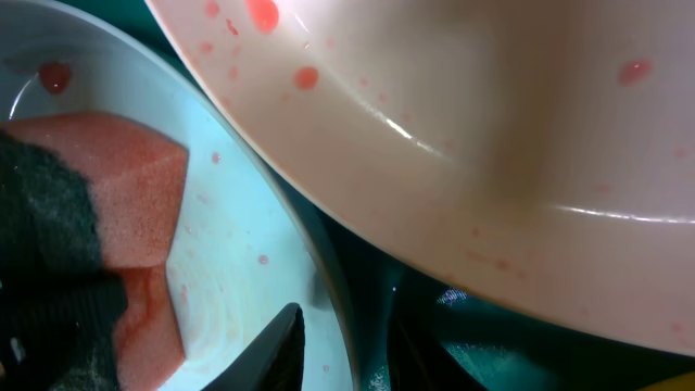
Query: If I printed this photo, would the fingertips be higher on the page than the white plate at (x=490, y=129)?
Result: no
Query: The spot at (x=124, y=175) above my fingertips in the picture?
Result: yes
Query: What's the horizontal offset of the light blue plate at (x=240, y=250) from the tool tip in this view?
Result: left 3 cm
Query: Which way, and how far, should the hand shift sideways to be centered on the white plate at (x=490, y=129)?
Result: right 3 cm
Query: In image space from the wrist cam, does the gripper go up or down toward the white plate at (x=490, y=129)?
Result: up
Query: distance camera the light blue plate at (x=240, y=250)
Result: 10 cm
